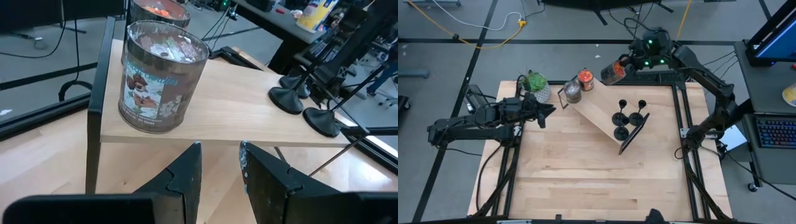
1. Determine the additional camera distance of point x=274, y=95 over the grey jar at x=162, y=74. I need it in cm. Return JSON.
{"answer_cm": 19.2}
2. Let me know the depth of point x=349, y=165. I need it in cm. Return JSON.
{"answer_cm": 56.2}
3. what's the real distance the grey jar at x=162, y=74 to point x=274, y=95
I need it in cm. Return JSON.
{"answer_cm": 25.2}
